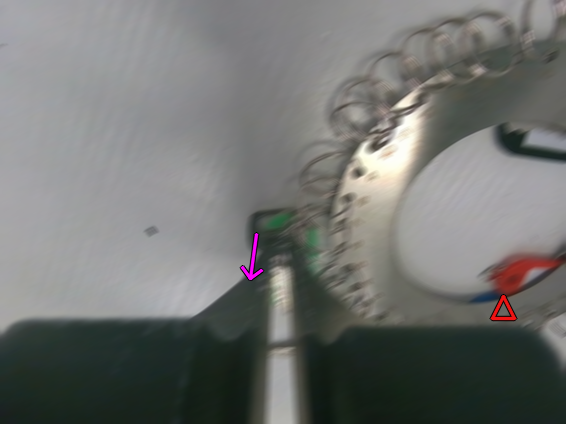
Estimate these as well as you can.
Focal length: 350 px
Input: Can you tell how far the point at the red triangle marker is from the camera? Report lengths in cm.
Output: 17.2 centimeters
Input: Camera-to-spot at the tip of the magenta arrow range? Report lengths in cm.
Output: 10.7 centimeters
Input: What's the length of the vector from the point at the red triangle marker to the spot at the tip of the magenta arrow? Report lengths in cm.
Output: 14.0 centimeters
